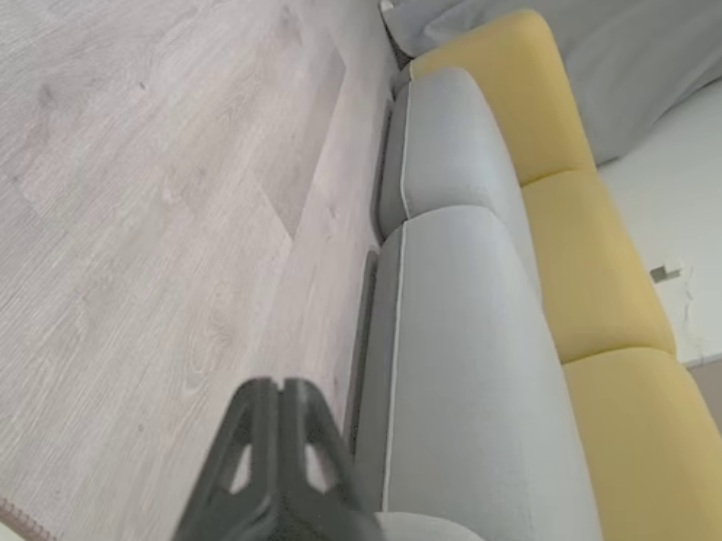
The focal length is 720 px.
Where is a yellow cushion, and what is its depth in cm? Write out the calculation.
Location: (505, 50)
Opposite edges: (471, 31), (540, 178)
Size in pixels = √((540 − 471)² + (178 − 31)²) = 162 px
Physical size ≈ 64.7 cm
Distance from the camera = focal length × physical size / size in pixels = 720 × 64.7 / 162 = 287.6 cm
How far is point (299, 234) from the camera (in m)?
1.467
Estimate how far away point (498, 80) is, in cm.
276.0
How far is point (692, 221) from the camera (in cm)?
274.0
